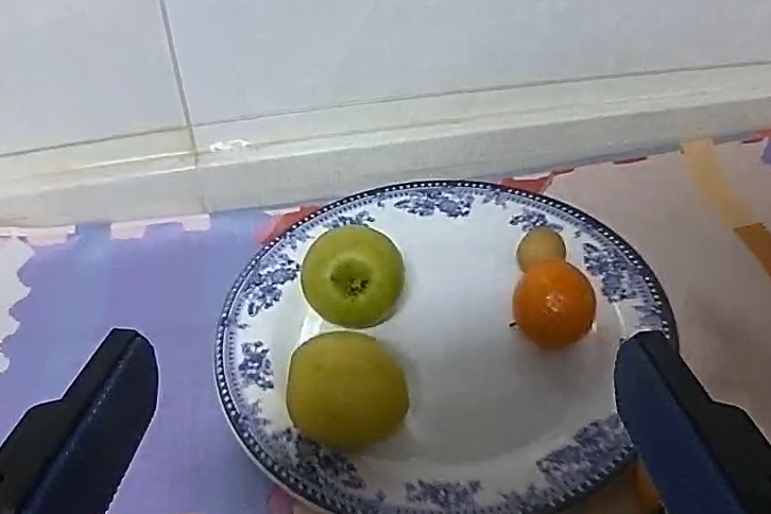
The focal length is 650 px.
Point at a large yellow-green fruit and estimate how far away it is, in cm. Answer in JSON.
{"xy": [348, 396], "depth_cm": 23.8}
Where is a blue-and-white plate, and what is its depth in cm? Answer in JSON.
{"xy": [513, 430], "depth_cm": 25.9}
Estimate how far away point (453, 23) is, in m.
0.359
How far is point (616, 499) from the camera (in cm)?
22.8
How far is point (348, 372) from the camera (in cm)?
24.2
